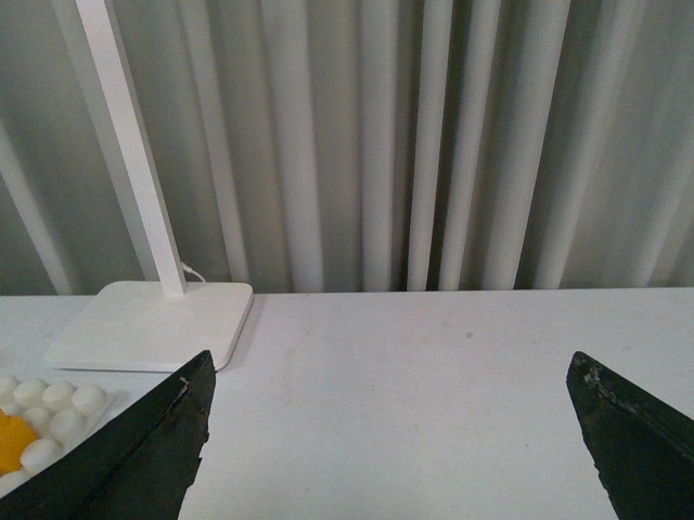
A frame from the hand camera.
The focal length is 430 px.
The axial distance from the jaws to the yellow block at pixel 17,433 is 16.2 cm.
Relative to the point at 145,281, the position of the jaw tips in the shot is lower.
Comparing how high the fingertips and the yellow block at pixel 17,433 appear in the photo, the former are higher.
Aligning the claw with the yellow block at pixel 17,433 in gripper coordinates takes 28.4 cm to the left and 23.2 cm down.
